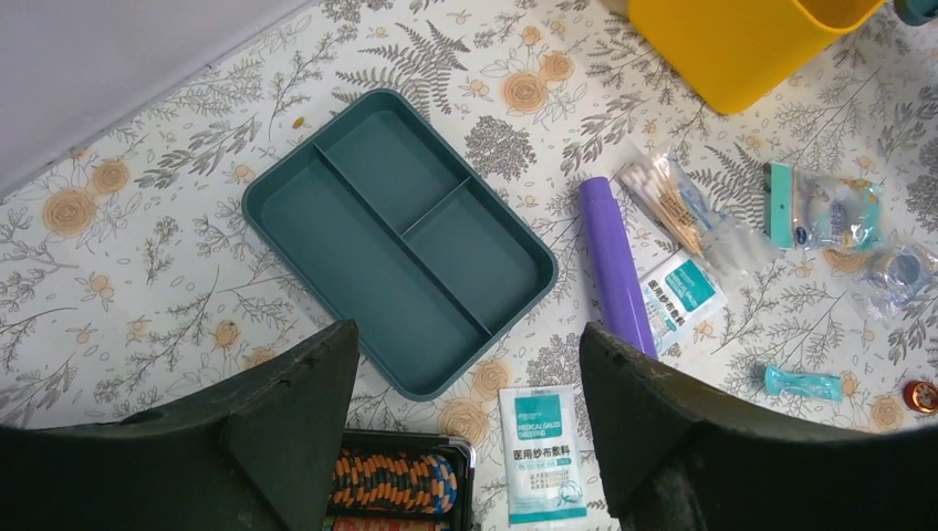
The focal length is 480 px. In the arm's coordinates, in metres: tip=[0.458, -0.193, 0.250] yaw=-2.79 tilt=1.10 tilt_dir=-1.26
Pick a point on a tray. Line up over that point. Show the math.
Tray: at (418, 259)
Going straight down, the gripper lands at: (448, 361)
Offset right in the image ≈ -0.024 m
Offset up in the image ≈ 0.076 m
Image right, in the arm's axes = (cos(yaw), sin(yaw)) = (cos(-2.79), sin(-2.79)) = (-0.939, -0.344)
Image up, in the arm's axes = (-sin(yaw), cos(yaw)) = (0.344, -0.939)
Move = offset right × image right + offset up × image up = -0.024 × (-0.939, -0.344) + 0.076 × (0.344, -0.939) = (0.049, -0.063) m
Goal = tip + move = (0.458, -0.193) + (0.049, -0.063) = (0.507, -0.256) m
Length of the move = √(0.049² + (-0.063)²) = 0.080 m
Lined up already (within 0.02 m)? 0.080 ≥ 0.02, so no
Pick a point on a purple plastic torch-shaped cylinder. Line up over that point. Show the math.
Purple plastic torch-shaped cylinder: at (611, 251)
Going straight down, the gripper lands at: (448, 361)
Offset right in the image ≈ 0.125 m
Offset up in the image ≈ 0.082 m
Image right, in the arm's axes = (cos(yaw), sin(yaw)) = (cos(-2.79), sin(-2.79)) = (-0.939, -0.344)
Image up, in the arm's axes = (-sin(yaw), cos(yaw)) = (0.344, -0.939)
Move = offset right × image right + offset up × image up = 0.125 × (-0.939, -0.344) + 0.082 × (0.344, -0.939) = (-0.089, -0.120) m
Goal = tip + move = (0.458, -0.193) + (-0.089, -0.120) = (0.369, -0.313) m
Length of the move = √((-0.089)² + (-0.120)²) = 0.149 m
Lined up already (within 0.02 m)? 0.149 ≥ 0.02, so no
